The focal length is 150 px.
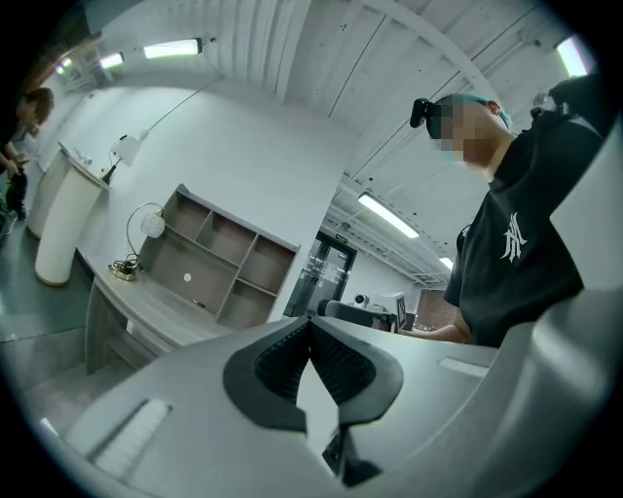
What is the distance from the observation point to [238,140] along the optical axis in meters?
0.981

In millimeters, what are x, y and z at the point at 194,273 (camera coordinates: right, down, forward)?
(-697, 163, 736)

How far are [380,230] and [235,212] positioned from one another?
2669 mm

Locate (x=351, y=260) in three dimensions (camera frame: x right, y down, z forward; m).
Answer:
(0.932, 0.313, 3.282)

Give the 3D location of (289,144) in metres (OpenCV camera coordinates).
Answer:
(-0.184, -0.875, 1.102)

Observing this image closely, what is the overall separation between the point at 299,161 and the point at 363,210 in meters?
1.748

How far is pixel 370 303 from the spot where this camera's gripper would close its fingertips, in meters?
0.243

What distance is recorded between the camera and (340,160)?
1.226 m

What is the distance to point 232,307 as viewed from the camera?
2.449ft

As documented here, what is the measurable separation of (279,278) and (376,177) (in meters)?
1.896

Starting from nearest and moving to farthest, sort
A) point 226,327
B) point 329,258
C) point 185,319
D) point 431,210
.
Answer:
point 185,319, point 226,327, point 431,210, point 329,258

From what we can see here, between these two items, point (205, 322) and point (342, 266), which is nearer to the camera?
point (205, 322)

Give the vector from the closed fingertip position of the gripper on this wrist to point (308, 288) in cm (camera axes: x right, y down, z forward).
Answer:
(-6.9, 78.3, 275.2)

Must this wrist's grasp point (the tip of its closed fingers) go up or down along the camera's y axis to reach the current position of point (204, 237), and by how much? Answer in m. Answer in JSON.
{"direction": "up", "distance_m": 0.107}

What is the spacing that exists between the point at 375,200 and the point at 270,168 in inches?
53.23

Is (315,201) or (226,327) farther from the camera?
(315,201)

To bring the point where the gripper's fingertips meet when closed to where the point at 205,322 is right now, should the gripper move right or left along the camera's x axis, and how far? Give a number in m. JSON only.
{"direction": "left", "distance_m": 0.512}

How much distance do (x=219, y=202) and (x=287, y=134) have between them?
33.68 inches

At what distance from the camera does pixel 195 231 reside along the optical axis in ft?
2.569

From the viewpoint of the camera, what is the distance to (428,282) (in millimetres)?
3651

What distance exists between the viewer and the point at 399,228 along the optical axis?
1961 millimetres

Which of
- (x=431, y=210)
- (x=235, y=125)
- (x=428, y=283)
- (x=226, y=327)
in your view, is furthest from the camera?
(x=428, y=283)

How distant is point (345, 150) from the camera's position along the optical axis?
4.179 ft

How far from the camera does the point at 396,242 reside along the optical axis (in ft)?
9.461

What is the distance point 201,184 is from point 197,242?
0.446m

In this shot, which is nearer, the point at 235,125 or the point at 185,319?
the point at 185,319

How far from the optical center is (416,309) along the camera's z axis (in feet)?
12.349
